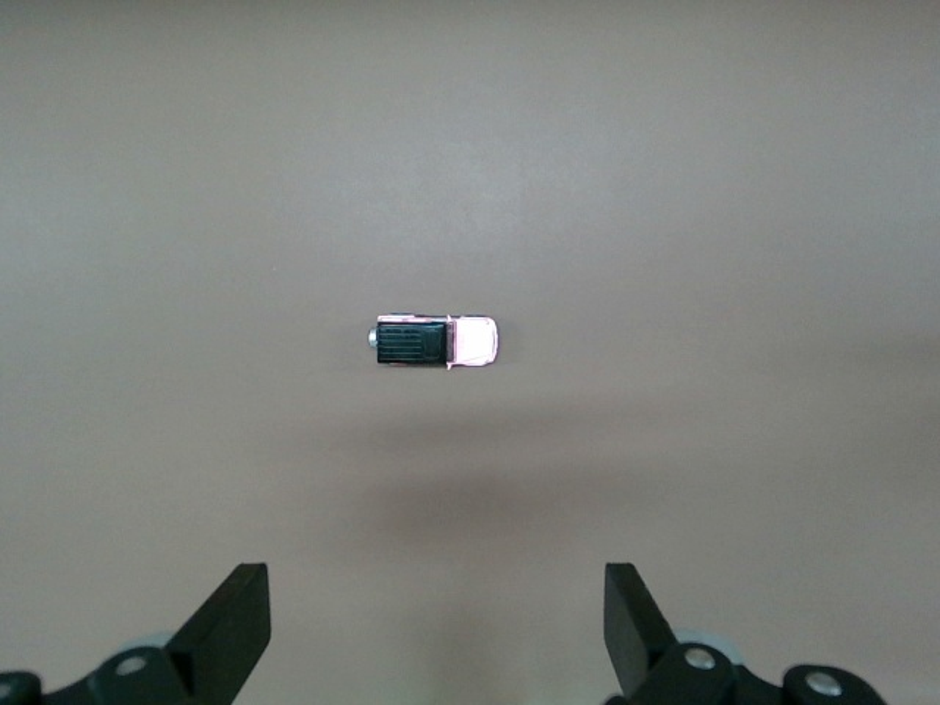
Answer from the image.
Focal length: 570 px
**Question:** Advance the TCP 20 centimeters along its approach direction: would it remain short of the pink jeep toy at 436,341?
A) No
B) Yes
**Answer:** B

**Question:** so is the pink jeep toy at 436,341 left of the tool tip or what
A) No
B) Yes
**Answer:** B

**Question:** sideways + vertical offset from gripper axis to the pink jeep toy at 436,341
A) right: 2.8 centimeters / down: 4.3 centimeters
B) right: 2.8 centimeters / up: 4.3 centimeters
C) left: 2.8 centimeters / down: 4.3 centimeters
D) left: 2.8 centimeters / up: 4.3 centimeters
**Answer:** D

